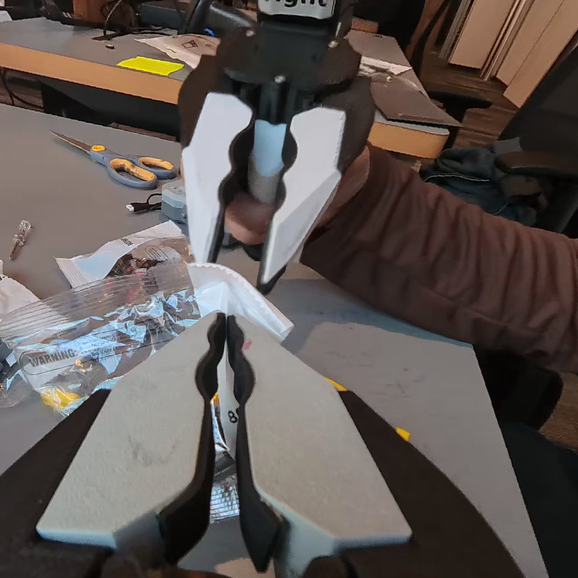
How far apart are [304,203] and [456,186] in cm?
101.4

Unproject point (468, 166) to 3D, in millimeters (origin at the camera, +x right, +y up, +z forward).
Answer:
(403, 273, 1071)

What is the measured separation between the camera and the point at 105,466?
6.6cm

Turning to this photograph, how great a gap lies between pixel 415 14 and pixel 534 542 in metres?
3.055

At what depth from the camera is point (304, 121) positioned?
0.202 m

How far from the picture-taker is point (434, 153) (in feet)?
2.077

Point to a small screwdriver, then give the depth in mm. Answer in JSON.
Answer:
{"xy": [21, 233], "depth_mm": 347}

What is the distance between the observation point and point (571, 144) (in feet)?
3.748

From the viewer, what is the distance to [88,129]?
606 millimetres

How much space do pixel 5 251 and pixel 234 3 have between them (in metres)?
5.729

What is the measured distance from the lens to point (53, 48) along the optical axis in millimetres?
613

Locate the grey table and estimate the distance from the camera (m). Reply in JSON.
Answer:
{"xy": [392, 362], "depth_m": 0.328}

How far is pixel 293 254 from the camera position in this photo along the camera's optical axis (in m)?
0.167

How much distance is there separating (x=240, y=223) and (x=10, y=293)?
166 millimetres

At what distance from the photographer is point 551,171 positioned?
33.45 inches

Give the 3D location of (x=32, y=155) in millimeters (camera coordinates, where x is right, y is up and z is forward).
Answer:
(-336, 171, 497)
